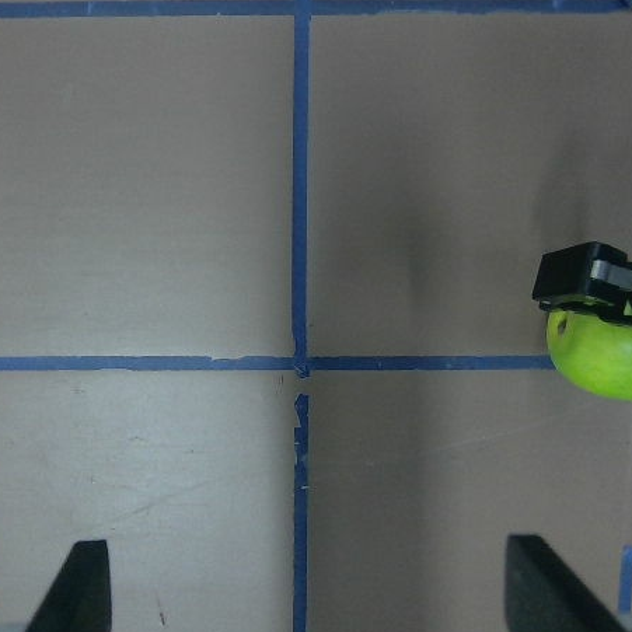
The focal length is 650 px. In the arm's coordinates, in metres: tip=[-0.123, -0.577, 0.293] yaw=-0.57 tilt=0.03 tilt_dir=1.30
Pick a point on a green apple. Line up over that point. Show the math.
Green apple: at (615, 360)
Going straight down, the gripper lands at: (278, 363)
Error right in the image ≈ 0.207 m
Error up in the image ≈ 0.005 m
Image right, in the arm's axes = (cos(yaw), sin(yaw)) = (cos(-0.57), sin(-0.57)) = (0.842, -0.540)
Image up, in the arm's axes = (-sin(yaw), cos(yaw)) = (0.540, 0.842)
Move = error right × image right + error up × image up = 0.207 × (0.842, -0.540) + 0.005 × (0.540, 0.842) = (0.177, -0.108) m
Target = tip + move = (-0.123, -0.577) + (0.177, -0.108) = (0.054, -0.685) m
Distance to move = √(0.177² + (-0.108)²) = 0.207 m
Lined up already (within 0.02 m)? 0.207 ≥ 0.02, so no
